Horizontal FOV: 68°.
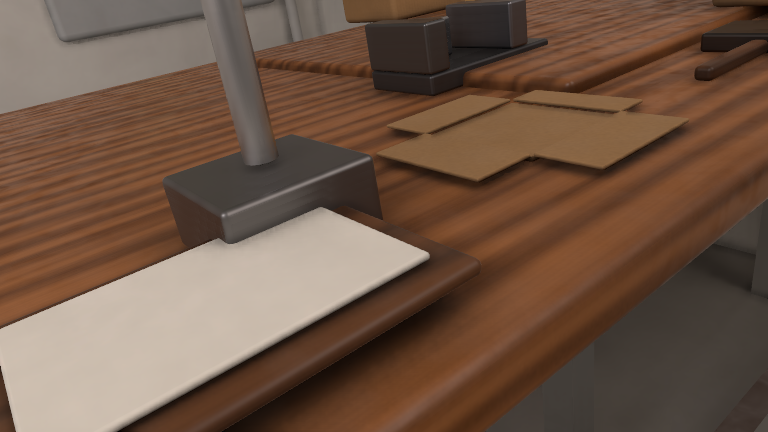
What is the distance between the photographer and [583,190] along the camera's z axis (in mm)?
437

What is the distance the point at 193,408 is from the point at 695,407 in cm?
127.4

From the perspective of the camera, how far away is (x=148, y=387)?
0.237 m

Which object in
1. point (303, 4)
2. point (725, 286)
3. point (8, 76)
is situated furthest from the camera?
point (303, 4)

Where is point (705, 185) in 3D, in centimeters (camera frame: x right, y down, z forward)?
(23.5, -2.2, 41.3)

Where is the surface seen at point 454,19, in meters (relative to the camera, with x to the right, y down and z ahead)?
(0.117, -0.325, 0.934)

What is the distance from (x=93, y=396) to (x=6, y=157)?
78.5cm

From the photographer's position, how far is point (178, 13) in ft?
8.409

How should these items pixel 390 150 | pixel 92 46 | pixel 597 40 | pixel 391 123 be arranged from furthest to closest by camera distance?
pixel 92 46
pixel 597 40
pixel 391 123
pixel 390 150

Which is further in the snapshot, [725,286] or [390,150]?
[725,286]

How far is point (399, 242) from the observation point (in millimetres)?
322

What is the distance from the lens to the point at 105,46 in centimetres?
245.0

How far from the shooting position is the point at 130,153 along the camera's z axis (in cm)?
76.2

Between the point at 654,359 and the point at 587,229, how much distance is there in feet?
3.784

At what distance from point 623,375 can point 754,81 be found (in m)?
0.886

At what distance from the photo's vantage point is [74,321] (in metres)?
0.297

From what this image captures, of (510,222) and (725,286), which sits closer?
(510,222)

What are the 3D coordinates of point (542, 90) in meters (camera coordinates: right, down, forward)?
(0.194, -0.154, 0.693)

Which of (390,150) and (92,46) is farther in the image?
(92,46)

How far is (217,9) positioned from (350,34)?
116.2cm

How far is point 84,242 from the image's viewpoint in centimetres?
49.7

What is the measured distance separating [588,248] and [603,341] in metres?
1.206

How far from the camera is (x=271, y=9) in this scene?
2.869 meters
